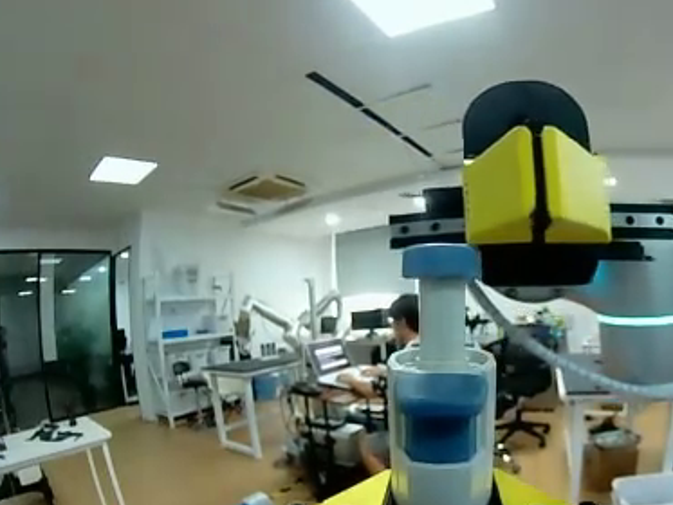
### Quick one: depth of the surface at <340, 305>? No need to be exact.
About 3.72 m.

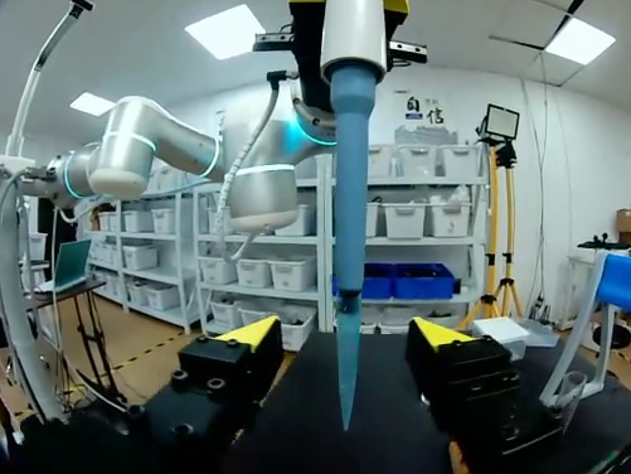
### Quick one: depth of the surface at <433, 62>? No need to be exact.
About 1.99 m.

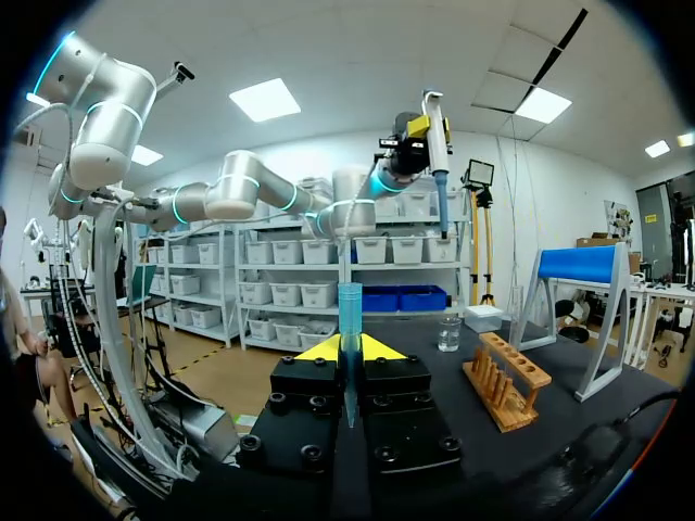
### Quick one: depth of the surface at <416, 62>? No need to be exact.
About 1.41 m.

